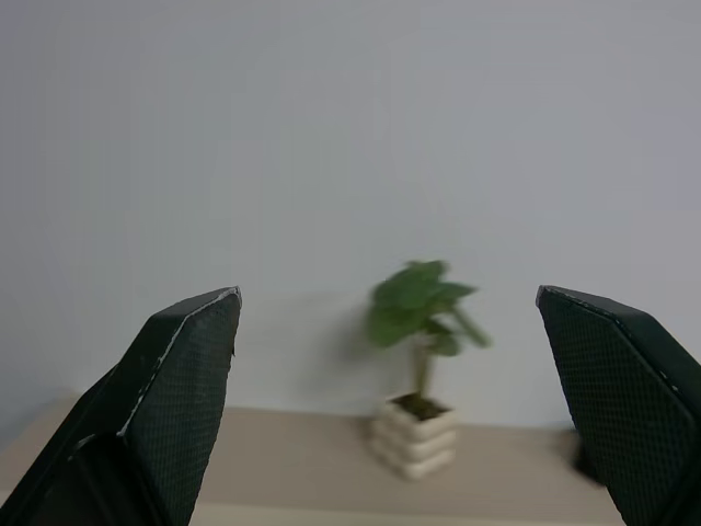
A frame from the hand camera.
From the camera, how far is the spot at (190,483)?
Relative to the camera, the spot at (190,483) sits at a depth of 7.1 centimeters.
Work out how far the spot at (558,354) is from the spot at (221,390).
Taking depth into account, the spot at (558,354) and the spot at (221,390) are 7.4 centimeters apart.
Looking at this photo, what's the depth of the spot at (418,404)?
From the lens, the spot at (418,404) is about 58.0 centimeters away.
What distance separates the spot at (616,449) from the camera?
The spot at (616,449) appears at a camera distance of 7.3 centimeters.
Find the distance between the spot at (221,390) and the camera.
The spot at (221,390) has a depth from the camera of 8.9 centimeters.
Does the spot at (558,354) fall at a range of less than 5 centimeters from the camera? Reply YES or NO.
NO
